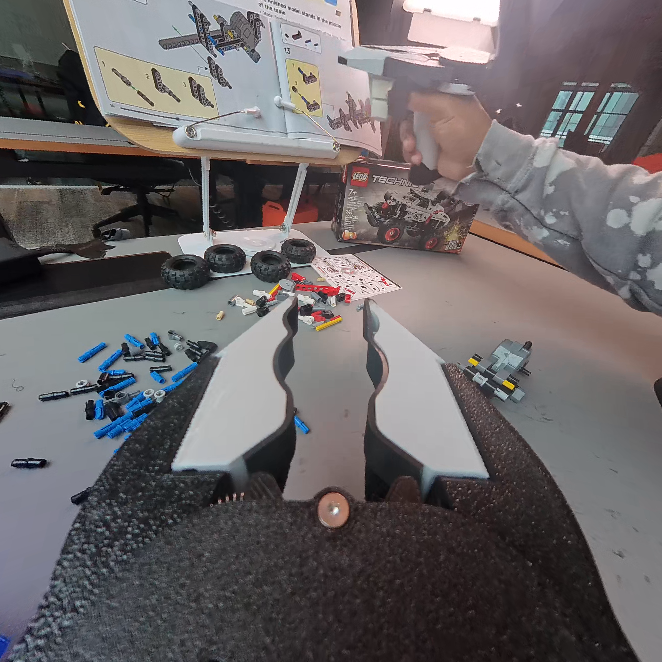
- Range to point (x=649, y=139) (centimeters)? Leave out the unit.
= 335.0
- I'd like the distance from the camera to point (x=51, y=84). Measure in centimeters. Leave out the unit.
= 233.8
- I want to know how far point (x=524, y=228) is from the camera. Measure in centimeters. Leave out the unit.
= 32.6
- What is the distance between the camera and point (x=70, y=129) (centimeters)? Leave out the unit.
= 136.9
- need distance point (x=141, y=39) to point (x=649, y=139)
Measure in centimeters. Leave out the unit.
= 545.9
- How much farther into the scene does point (x=59, y=260) lie than point (x=141, y=39) (centimeters)? Leave out the unit.
= 9.8
